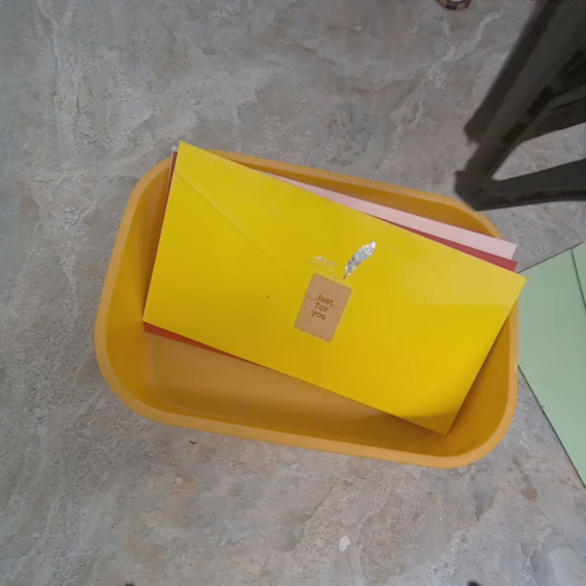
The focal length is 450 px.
### length the yellow envelope at pixel x=390, y=337 please
Measure in cm. No need to be exact. Digits only.
21

### Along the viewing direction, how far away is the shallow yellow plastic tray at pixel x=183, y=385? Measure in cm. No need to be exact. Digits only.
30

### What distance separates the yellow envelope at pixel x=390, y=337 from the camera? Measure in cm. No need to be exact. Digits only.
28

